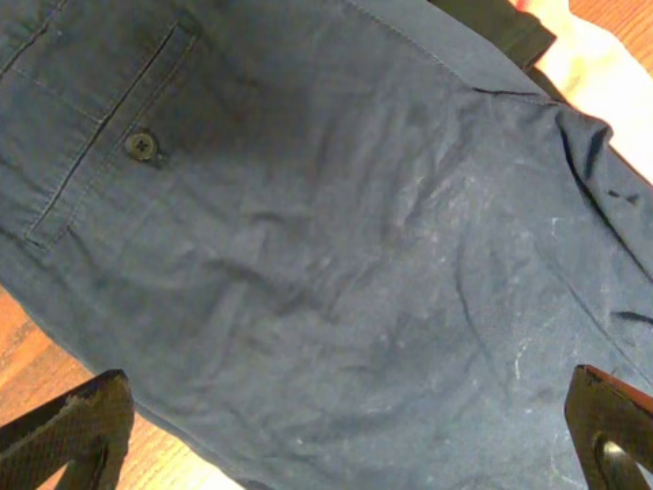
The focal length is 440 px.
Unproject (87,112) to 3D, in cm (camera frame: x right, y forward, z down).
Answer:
(-12.9, 24.2, -7.2)

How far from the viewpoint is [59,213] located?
240 millimetres

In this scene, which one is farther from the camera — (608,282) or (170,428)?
(608,282)

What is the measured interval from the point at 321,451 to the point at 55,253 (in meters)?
0.180

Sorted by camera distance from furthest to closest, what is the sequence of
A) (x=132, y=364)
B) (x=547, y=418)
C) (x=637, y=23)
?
(x=637, y=23) > (x=547, y=418) > (x=132, y=364)

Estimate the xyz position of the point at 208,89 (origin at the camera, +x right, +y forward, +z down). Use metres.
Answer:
(-0.065, 0.249, -0.087)

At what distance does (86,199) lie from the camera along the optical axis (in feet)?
0.791

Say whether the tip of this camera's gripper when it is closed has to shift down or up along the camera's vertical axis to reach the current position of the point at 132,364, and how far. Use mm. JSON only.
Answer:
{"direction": "down", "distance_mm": 29}

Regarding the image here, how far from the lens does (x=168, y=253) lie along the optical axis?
244 millimetres

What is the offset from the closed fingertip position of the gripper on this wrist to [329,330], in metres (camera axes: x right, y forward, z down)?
(-0.002, 0.156, 0.014)

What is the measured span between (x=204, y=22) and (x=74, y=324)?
0.180 metres

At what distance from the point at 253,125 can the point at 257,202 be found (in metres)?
0.043

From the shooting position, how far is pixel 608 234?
26.7 cm

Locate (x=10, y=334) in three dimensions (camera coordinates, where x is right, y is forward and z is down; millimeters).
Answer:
(-171, 245, 48)

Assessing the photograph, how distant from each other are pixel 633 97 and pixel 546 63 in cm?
6.8

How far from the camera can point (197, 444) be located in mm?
243

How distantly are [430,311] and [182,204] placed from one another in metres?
0.152

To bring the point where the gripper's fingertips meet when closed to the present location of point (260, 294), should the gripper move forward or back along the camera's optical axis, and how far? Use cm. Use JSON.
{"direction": "forward", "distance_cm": 15.3}

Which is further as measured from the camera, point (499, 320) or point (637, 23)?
point (637, 23)

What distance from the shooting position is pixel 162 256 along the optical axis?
24.4cm

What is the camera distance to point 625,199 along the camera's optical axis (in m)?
0.262

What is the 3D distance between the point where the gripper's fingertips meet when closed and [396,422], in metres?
0.176

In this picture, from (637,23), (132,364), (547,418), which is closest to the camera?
(132,364)

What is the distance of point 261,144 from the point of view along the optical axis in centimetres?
25.0

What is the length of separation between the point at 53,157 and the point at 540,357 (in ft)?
0.976

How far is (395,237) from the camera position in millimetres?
253
